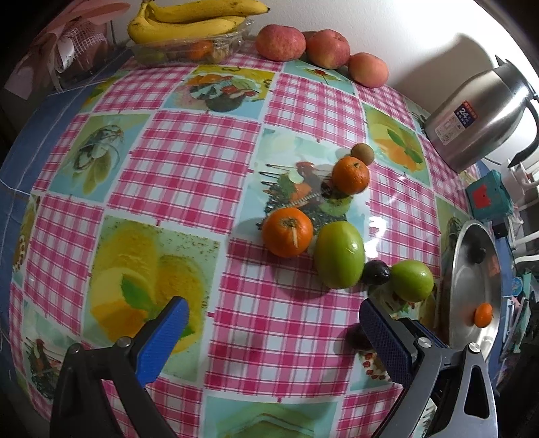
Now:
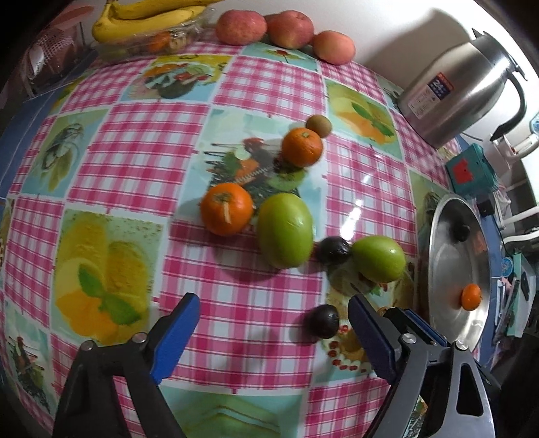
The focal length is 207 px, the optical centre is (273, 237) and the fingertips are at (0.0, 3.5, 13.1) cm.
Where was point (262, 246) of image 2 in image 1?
[320, 269]
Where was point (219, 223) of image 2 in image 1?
[286, 246]
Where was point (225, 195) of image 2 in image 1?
[291, 221]
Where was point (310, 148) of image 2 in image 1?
[360, 178]
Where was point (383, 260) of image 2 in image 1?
[416, 283]
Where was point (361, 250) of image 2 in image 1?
[398, 273]
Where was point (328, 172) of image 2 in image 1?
[370, 199]
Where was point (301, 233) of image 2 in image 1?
[356, 259]
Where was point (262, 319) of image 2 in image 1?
[311, 333]
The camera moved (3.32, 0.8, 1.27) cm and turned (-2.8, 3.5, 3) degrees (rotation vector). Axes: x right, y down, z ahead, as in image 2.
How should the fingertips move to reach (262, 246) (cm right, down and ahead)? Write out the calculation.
In image 1: (320, 269)
Lens distortion: small
Corrected for the turn = (320, 269) rotated by (2.8, -3.5, -3) degrees = (308, 256)
Parallax in x = 308 - 262 = 46 px
Pixels from centre = 308 - 273 = 35 px
Depth = (focal length * move right - pixels from centre * move ahead) / parallax = (207 * 3.32 - 35 * 1.27) / 46 = (687.24 - 44.45) / 46 = 642.79 / 46 = 14.0 cm
Right of the camera = (x - centre x) * depth / focal length = (262 - 273) * 14.0 / 207 = -0.7 cm
Down from the camera = (y - centre y) * depth / focal length = (246 - 237) * 14.0 / 207 = 0.6 cm
From the fingertips = (right, down, depth) - fingertips = (-0.7, 0.6, 14.0) - (0.0, 3.5, 13.1) = (-0.7, -2.9, 0.9) cm
Would the fingertips close on that exact spot? no
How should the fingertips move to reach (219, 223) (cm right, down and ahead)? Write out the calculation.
In image 1: (286, 246)
Lens distortion: small
Corrected for the turn = (286, 246) rotated by (2.8, -3.5, -3) degrees = (274, 236)
Parallax in x = 274 - 219 = 55 px
Pixels from centre = 274 - 273 = 1 px
Depth = (focal length * move right - pixels from centre * move ahead) / parallax = (207 * 3.32 - 1 * 1.27) / 55 = (687.24 - 1.27) / 55 = 685.97 / 55 = 12.5 cm
Right of the camera = (x - centre x) * depth / focal length = (219 - 273) * 12.5 / 207 = -3.3 cm
Down from the camera = (y - centre y) * depth / focal length = (223 - 237) * 12.5 / 207 = -0.8 cm
From the fingertips = (right, down, depth) - fingertips = (-3.3, -0.8, 12.5) - (0.0, 3.5, 13.1) = (-3.3, -4.3, -0.6) cm
Would the fingertips close on that exact spot? no
